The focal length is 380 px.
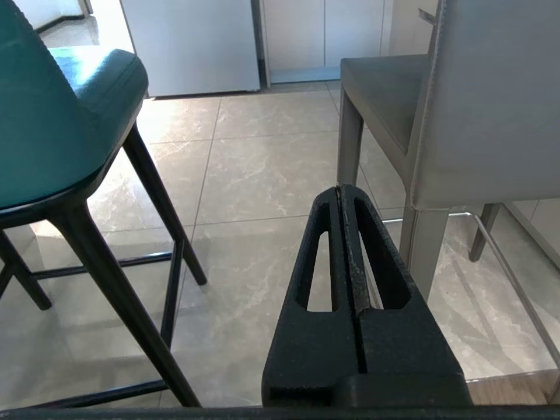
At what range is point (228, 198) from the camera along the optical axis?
135.9cm

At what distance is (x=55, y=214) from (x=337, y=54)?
2000mm

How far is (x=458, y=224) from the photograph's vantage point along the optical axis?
115.3 centimetres

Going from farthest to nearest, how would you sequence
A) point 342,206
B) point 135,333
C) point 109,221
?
point 109,221, point 135,333, point 342,206

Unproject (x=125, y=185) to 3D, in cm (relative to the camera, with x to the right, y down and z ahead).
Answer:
(-57.9, -9.4, 147.2)

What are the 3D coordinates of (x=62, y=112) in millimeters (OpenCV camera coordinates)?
(-221, -100, 401)

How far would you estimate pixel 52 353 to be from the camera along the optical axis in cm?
91.4

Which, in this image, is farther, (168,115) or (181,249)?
(168,115)

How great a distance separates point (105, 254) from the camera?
53.8 centimetres

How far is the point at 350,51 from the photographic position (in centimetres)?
213.0

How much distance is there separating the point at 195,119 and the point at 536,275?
5.209ft

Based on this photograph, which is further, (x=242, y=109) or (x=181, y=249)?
(x=242, y=109)

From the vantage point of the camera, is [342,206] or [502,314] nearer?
[342,206]

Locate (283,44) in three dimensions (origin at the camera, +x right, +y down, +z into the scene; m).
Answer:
(0.025, -0.922, 2.089)

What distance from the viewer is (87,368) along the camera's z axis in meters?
0.88

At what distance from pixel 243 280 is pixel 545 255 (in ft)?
2.82

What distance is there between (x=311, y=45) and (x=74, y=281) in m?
1.68

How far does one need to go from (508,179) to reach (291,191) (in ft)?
3.35

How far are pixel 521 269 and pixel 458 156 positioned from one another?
0.83 metres

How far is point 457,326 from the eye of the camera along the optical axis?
870mm

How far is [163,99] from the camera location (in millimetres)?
2149

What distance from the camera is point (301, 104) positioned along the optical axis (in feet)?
6.56

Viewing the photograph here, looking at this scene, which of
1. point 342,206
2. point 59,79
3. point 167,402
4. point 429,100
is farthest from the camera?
point 167,402
